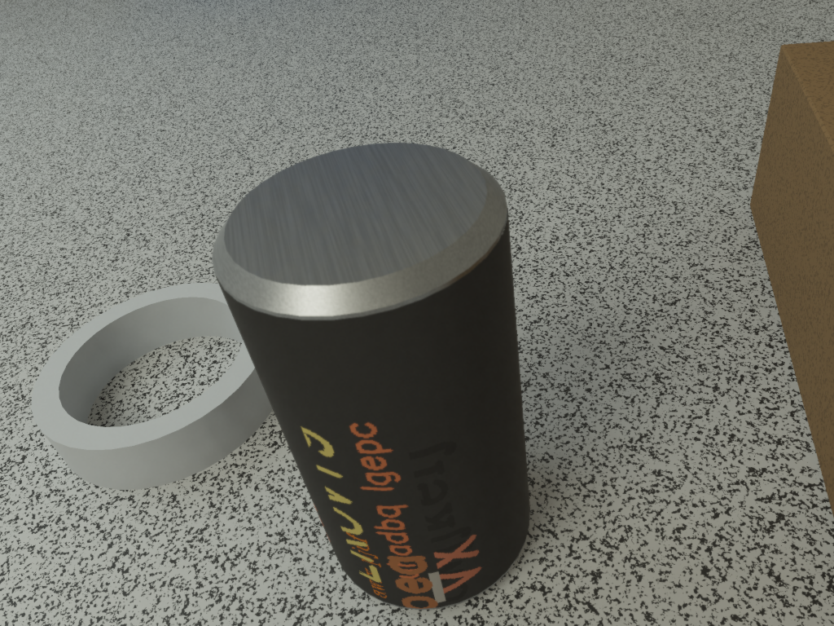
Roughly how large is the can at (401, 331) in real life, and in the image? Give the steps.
True size ≈ 13.0 cm
Endpoints: (325, 153), (505, 573)
Size in the image = √((505 - 325)² + (573 - 153)²) = 457 px
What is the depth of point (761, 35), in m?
0.494
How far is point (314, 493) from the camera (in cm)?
17.6
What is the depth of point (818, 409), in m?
0.217
